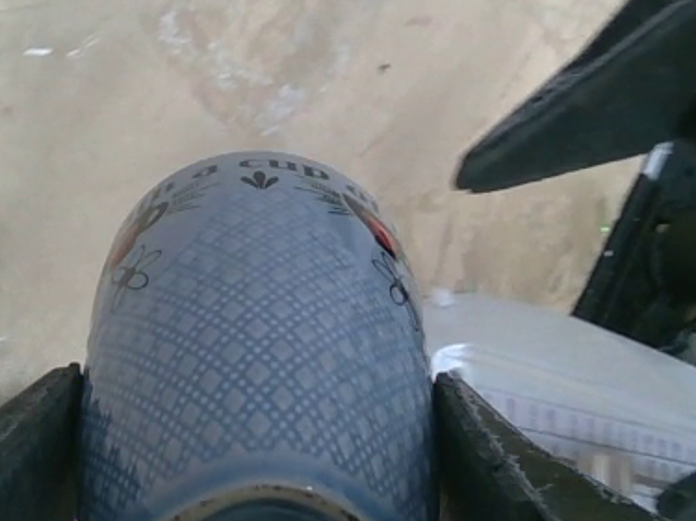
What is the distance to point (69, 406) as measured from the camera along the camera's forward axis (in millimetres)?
126

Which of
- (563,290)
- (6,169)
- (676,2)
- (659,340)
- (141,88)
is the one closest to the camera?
(676,2)

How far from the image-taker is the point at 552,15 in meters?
0.46

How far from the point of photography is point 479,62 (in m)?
0.43

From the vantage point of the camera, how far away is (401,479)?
0.371ft

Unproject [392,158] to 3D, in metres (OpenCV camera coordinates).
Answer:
(0.022, -0.051, 0.403)

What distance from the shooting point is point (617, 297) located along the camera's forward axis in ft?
1.62

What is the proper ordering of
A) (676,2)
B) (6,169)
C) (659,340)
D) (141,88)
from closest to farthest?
(676,2), (6,169), (141,88), (659,340)

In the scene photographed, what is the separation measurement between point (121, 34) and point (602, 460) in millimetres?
251

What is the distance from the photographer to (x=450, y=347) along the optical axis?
1.125ft

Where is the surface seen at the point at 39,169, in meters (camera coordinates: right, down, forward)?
(-0.120, -0.035, 0.304)

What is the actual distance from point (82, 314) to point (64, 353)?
0.056 ft

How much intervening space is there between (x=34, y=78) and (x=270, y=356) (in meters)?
0.23

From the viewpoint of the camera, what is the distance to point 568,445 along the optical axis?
0.31m

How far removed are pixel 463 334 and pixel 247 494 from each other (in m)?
0.27

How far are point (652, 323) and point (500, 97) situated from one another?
180 mm

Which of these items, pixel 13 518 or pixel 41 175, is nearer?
pixel 13 518

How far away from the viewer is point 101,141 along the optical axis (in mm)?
318

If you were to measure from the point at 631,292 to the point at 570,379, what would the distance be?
19.7 cm

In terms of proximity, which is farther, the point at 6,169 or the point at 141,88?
the point at 141,88

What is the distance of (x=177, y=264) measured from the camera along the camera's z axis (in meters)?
0.13

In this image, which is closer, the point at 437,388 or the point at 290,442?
the point at 290,442

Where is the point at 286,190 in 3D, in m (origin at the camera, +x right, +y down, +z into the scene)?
(-0.011, -0.013, 0.145)
